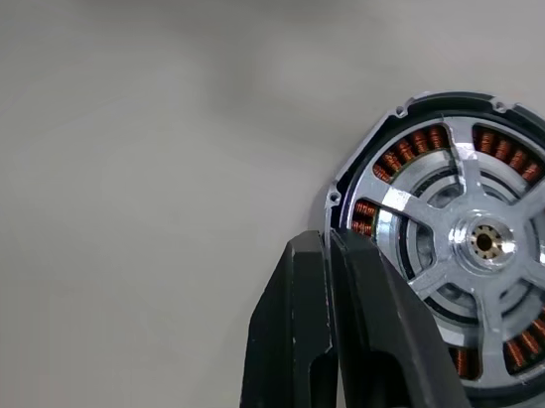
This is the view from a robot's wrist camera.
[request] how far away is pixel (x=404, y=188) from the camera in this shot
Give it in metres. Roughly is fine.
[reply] 0.12
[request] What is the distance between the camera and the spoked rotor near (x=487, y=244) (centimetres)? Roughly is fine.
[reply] 11
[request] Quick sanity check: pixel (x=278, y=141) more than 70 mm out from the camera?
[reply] yes
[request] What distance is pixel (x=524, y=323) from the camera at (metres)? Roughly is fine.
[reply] 0.11
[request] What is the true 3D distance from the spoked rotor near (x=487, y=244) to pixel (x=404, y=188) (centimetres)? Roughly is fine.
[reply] 3
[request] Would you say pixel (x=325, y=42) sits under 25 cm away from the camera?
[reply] yes
